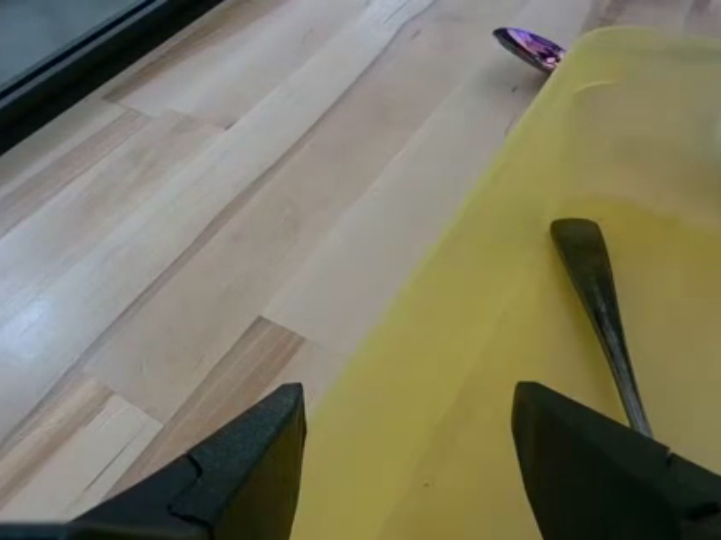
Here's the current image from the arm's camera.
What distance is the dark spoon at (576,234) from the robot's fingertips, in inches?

5.6 in

